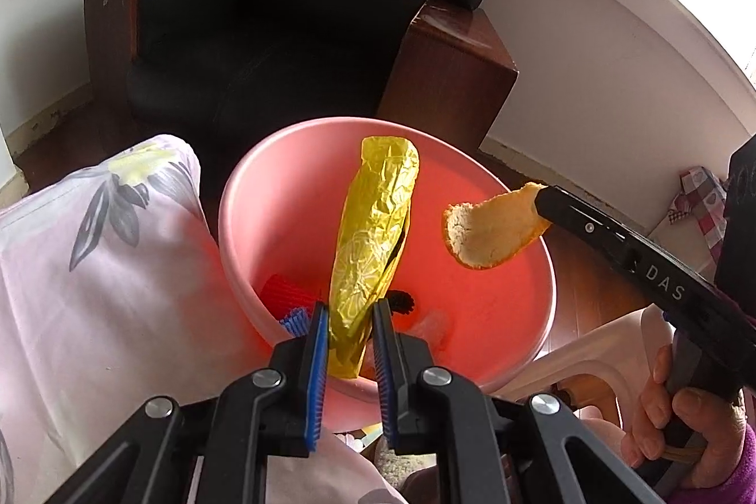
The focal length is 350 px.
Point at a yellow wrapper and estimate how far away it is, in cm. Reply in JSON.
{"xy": [375, 215], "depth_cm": 13.2}
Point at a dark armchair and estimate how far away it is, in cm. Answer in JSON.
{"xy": [337, 3], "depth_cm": 83.2}
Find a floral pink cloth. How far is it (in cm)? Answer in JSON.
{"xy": [95, 298], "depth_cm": 16.1}
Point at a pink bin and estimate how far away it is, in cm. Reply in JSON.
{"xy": [283, 199], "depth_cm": 27.5}
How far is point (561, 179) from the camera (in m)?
1.296
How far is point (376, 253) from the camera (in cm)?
12.7
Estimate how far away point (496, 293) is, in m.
0.263
